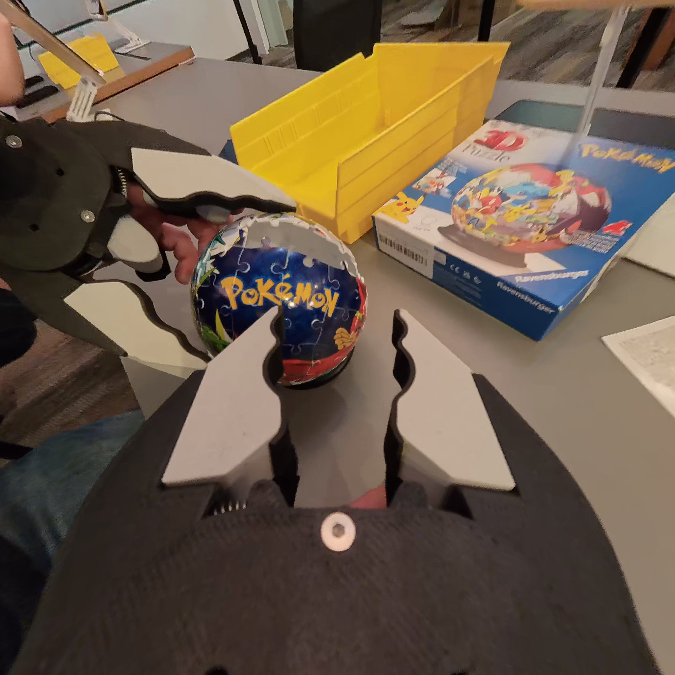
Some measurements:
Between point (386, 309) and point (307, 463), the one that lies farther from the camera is point (386, 309).
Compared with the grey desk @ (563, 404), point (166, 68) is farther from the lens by 103.2cm.
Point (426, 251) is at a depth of 26.6cm.
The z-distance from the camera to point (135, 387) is 29.4cm.
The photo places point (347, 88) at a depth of 43.5cm.
